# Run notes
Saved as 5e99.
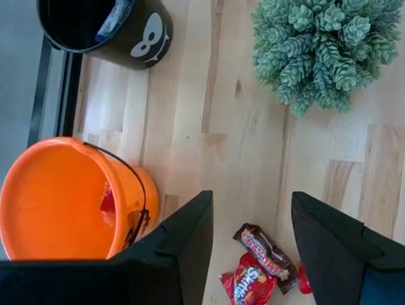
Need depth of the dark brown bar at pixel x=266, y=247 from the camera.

33.5 cm

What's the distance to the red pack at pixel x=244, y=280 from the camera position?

34.3 cm

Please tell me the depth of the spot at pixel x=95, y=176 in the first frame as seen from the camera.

41.1 cm

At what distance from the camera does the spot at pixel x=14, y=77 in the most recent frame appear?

176.4 cm

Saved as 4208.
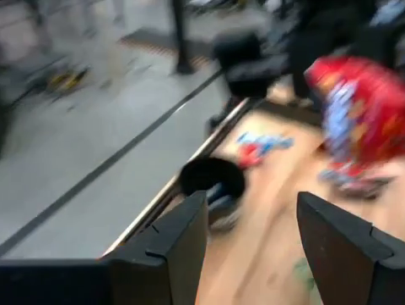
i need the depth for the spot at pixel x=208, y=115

236.6 cm

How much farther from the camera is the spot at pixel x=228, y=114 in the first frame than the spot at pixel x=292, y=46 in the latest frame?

19.9 cm

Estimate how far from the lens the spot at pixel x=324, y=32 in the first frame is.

23.2 cm

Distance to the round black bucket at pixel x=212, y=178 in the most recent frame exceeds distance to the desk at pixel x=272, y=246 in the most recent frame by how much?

8.5 cm

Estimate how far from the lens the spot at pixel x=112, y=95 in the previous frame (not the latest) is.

45.7 cm

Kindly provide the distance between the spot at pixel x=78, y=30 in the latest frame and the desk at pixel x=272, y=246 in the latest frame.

431.6 cm

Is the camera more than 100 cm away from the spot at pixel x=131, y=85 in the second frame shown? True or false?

True

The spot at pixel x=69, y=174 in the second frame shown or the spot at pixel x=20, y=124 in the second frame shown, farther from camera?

The spot at pixel x=20, y=124 in the second frame shown

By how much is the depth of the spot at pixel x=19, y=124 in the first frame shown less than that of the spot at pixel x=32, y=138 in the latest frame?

60.9 cm

